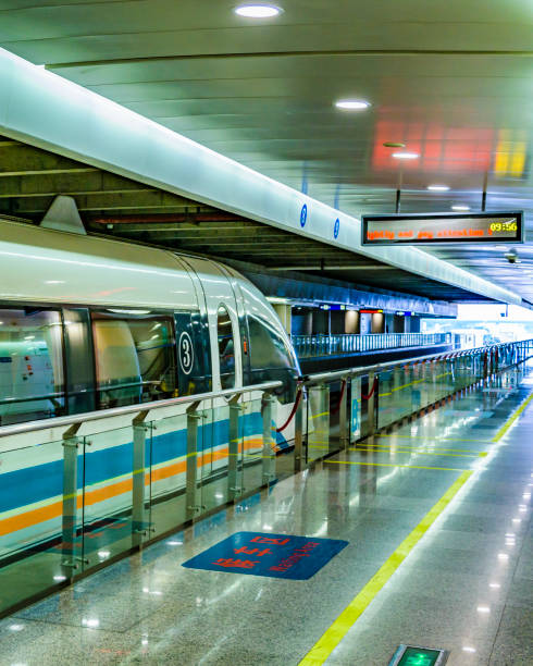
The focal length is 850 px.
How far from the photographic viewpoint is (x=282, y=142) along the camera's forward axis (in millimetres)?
9484

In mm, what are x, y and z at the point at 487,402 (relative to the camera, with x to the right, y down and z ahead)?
(5163, 1611, 19828)

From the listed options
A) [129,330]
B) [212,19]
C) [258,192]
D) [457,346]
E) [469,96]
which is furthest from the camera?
[457,346]

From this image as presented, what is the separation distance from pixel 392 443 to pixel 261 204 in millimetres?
4079

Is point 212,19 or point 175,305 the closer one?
point 212,19

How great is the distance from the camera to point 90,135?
7.72 m

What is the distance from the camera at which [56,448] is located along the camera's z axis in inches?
220

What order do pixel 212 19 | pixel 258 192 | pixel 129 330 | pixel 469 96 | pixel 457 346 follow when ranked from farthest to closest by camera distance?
pixel 457 346
pixel 258 192
pixel 129 330
pixel 469 96
pixel 212 19

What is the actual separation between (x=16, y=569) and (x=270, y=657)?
5.66ft

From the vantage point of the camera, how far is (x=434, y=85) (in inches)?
277

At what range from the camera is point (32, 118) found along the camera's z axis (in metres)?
6.91

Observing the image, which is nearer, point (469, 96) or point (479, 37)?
point (479, 37)

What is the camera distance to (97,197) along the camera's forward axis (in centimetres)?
1107

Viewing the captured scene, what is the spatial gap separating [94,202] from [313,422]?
4.10 metres

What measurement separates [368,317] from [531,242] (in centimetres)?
3718

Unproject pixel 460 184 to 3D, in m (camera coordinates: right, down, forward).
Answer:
(2.79, -2.14, 12.23)

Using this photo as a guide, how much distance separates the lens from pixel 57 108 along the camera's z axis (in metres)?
7.20

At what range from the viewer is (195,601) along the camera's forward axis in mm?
5473

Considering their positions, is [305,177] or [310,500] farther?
[305,177]

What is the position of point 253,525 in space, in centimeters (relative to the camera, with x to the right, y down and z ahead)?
(-11, 170, 751)

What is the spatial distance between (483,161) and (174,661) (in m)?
7.68

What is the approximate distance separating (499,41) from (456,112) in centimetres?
202

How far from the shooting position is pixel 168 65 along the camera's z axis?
6.63 m
